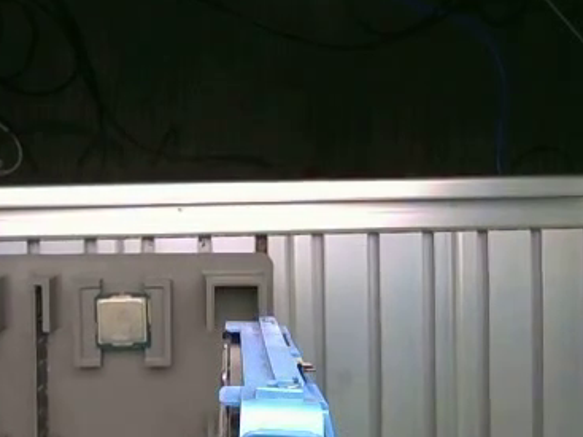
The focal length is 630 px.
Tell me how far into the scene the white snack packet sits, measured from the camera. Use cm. no white snack packet visible
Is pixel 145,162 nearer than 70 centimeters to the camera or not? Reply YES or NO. NO
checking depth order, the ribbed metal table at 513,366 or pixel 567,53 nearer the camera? the ribbed metal table at 513,366
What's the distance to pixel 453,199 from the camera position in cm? 46.5 centimeters
